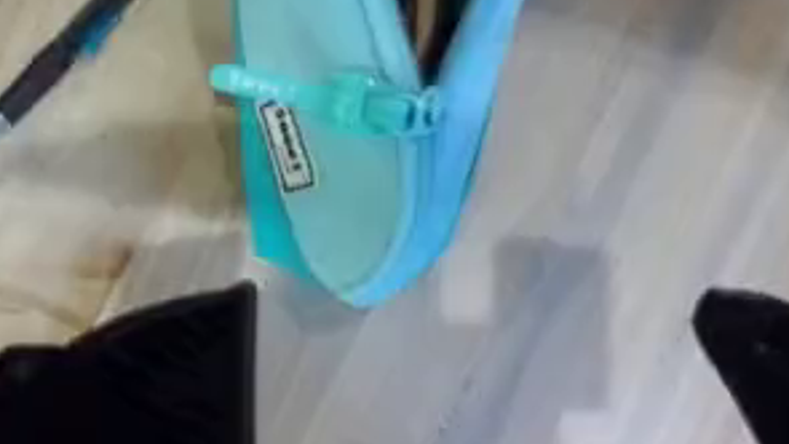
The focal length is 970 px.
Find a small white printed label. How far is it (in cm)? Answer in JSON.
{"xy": [295, 167], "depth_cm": 33.6}
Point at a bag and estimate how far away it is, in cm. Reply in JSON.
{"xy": [359, 140], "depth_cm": 30.7}
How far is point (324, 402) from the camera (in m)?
0.38
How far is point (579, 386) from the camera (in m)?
0.38
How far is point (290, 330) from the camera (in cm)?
37.9
